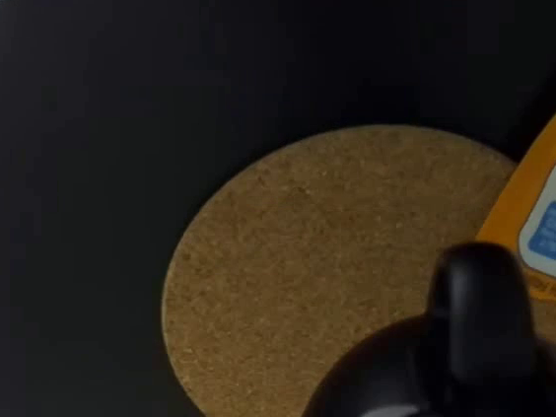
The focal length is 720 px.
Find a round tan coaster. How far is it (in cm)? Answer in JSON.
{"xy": [320, 254], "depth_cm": 28.2}
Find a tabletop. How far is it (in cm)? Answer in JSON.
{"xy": [36, 206], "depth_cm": 27.0}
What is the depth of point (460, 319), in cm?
14.8
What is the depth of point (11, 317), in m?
0.299
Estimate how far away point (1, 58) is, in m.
0.238
